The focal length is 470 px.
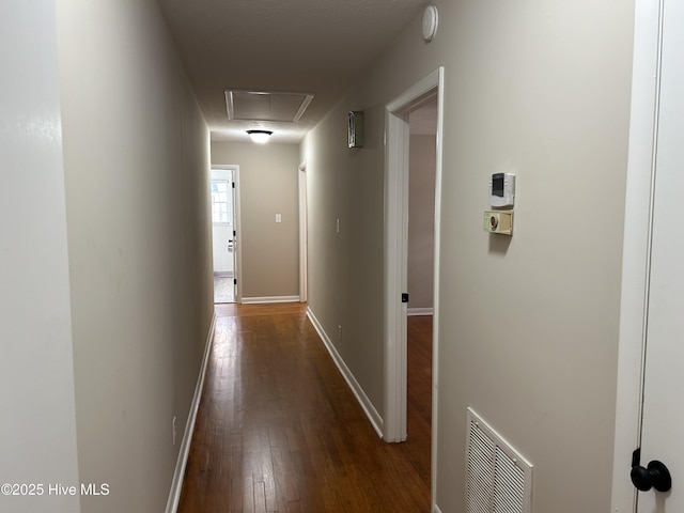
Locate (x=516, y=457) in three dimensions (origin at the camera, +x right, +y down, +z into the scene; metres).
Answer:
(0.59, 0.68, 1.57)

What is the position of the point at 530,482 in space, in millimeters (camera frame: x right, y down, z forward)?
(606, 727, 1508)

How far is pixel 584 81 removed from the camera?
1228mm

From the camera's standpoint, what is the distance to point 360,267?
3.57 metres

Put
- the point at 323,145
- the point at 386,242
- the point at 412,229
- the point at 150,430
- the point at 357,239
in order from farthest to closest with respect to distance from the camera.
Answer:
1. the point at 412,229
2. the point at 323,145
3. the point at 357,239
4. the point at 386,242
5. the point at 150,430

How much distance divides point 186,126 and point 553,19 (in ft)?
8.75

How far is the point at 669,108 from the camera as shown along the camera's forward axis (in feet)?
3.23

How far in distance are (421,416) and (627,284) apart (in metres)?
2.49

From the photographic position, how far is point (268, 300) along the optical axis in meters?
7.29

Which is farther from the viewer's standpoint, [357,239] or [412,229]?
[412,229]

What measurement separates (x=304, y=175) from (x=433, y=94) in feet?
16.3

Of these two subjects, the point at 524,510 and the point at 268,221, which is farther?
the point at 268,221

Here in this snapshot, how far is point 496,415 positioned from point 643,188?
0.99m

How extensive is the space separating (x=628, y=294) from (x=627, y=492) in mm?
480

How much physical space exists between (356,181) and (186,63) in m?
1.43

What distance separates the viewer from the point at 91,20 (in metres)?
1.19

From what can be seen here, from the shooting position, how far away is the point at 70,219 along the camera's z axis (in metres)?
1.01

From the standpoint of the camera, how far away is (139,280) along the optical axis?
1.69m

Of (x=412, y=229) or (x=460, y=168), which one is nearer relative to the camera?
(x=460, y=168)

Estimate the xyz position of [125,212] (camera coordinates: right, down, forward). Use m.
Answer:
(-0.70, -0.14, 1.51)

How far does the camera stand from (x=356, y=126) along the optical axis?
3.37 metres

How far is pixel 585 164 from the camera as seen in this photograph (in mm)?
1231

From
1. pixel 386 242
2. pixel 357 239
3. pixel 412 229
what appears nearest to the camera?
pixel 386 242
